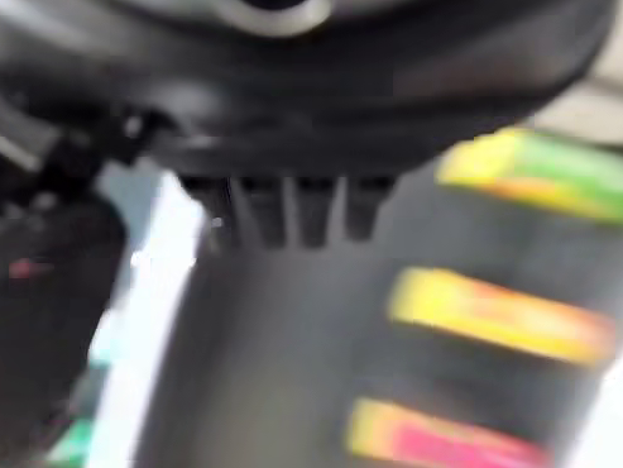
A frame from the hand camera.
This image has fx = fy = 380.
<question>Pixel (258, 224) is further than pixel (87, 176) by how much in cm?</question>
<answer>3.6</answer>
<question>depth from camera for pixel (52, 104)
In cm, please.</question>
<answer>6.2</answer>
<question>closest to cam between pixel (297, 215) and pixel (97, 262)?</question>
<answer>pixel (97, 262)</answer>
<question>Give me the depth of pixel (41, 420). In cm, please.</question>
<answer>8.3</answer>
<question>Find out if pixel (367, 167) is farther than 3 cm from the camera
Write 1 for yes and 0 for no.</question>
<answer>1</answer>
